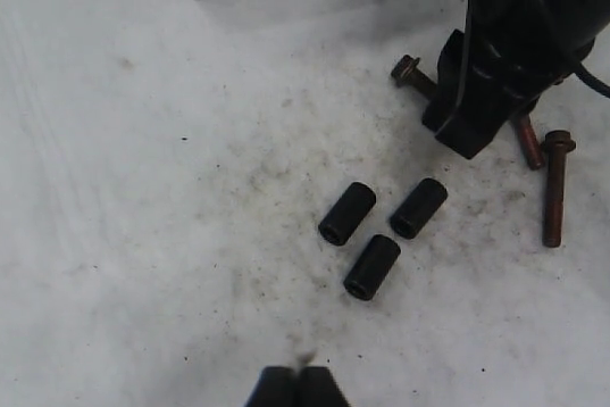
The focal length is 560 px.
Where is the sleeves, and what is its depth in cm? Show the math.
Position in the image: (373, 267)
Opposite edges: (353, 296), (390, 239)
Size in the image = sqrt((390 - 353)**2 + (296 - 239)**2) = 68 px
True size ~ 3.7 cm
Depth = focal length * true size / size in the image = 560 * 3.7 / 68 = 30.5 cm
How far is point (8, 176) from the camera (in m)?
0.283
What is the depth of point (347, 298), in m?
0.304
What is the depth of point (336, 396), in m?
0.101
